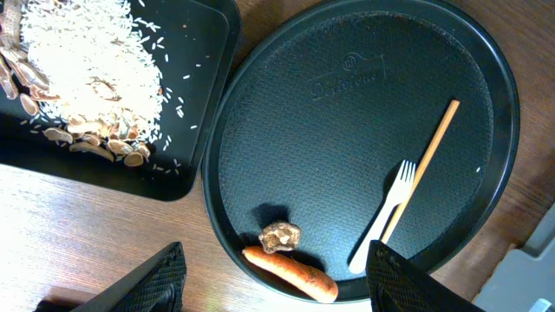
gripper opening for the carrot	0.025 meters.
